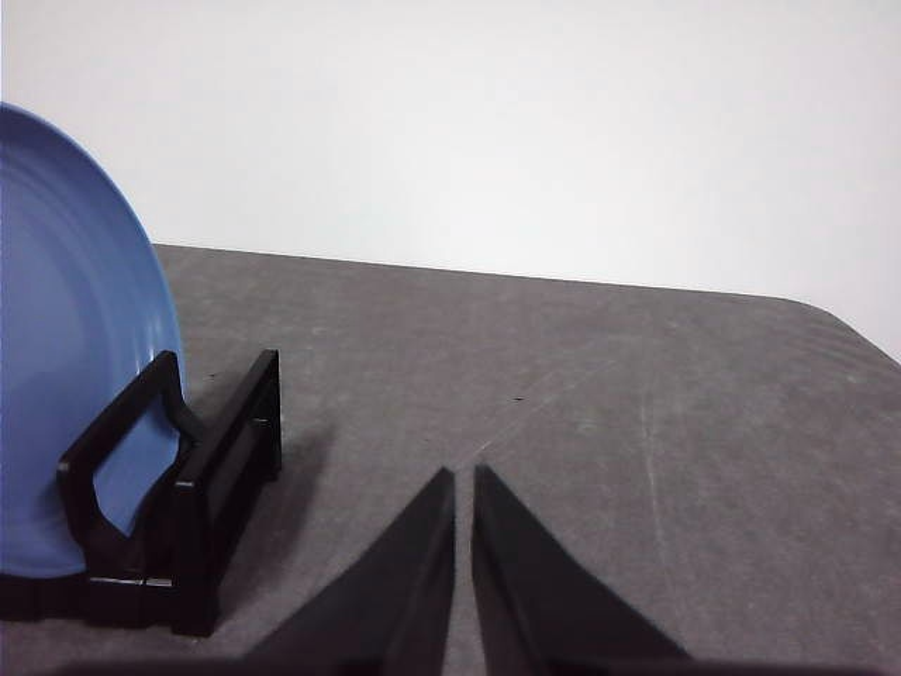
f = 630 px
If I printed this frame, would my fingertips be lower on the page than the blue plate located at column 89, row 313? Yes.
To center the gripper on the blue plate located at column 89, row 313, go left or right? Left.
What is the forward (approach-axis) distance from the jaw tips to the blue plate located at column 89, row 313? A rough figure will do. 21 centimetres.
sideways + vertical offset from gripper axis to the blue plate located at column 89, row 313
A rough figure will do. Left: 19 centimetres, down: 4 centimetres.
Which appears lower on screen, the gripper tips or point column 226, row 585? Point column 226, row 585.
